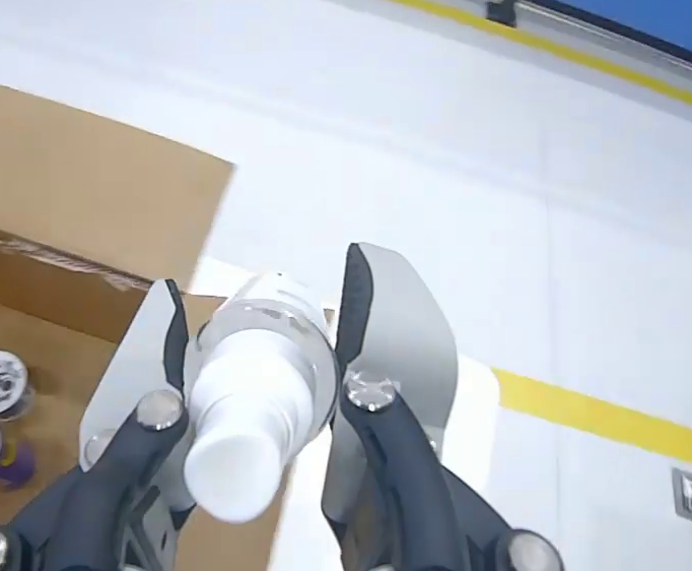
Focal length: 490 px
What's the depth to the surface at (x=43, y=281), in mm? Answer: 392 millimeters
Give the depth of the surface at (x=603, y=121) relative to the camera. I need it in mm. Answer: 1901 millimeters
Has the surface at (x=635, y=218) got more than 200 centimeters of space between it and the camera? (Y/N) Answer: N
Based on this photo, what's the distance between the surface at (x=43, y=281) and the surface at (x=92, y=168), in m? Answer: 0.11 meters
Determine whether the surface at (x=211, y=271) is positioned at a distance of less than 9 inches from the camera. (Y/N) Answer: N
